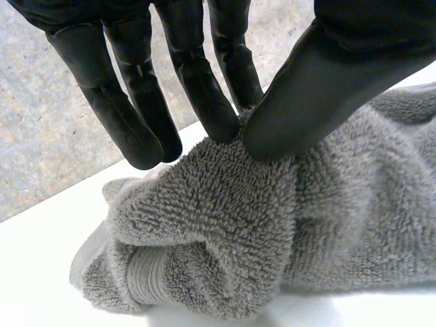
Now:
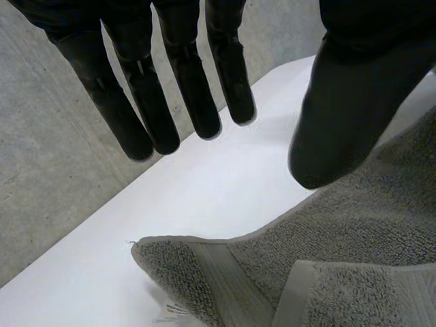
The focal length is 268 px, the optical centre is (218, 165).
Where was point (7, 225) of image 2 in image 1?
[79, 140]
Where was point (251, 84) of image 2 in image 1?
hidden
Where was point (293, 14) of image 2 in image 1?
out of view
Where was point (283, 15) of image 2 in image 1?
out of view
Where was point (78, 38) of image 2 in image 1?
on the gripper
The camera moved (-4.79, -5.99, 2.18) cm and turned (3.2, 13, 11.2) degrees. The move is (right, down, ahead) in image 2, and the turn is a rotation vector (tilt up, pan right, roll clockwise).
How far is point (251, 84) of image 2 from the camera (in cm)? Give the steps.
In image 1: hidden, so can't triangulate
Estimated depth ≈ 85.6 cm
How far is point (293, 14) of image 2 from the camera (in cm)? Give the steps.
In image 1: out of view, so can't triangulate
Estimated depth ≈ 98.8 cm
